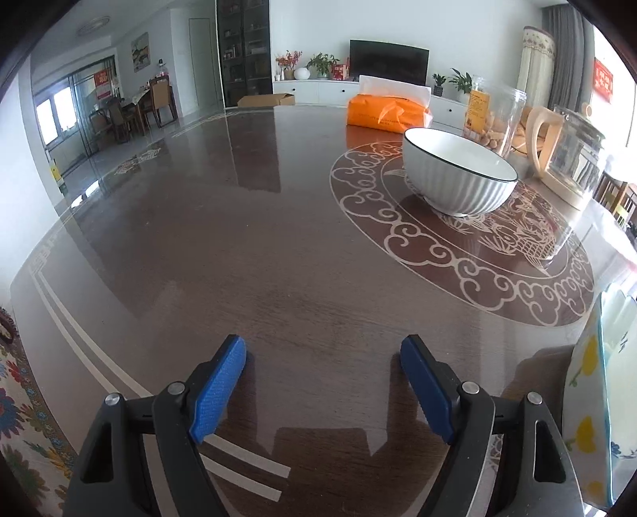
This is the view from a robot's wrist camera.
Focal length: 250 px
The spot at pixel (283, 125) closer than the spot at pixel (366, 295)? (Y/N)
N
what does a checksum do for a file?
It lets you check whether the file's data has been changed or corrupted.
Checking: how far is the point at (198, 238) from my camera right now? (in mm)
179 millimetres
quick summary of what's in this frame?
A wrist or gripper camera view with two blue-padded gripper fingers over a glossy brown table that holds bowls, an orange packet, a plastic jar and a glass jug, with a living room behind.
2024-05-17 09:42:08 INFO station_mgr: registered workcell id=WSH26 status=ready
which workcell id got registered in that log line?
WSH26
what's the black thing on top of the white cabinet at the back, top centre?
a flat-screen TV
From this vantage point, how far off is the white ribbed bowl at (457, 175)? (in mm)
146 millimetres
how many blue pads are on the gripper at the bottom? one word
Two
